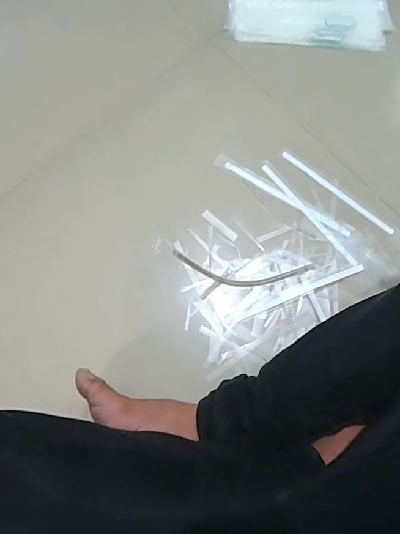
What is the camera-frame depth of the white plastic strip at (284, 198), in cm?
67.3
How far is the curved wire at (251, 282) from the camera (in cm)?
64.4
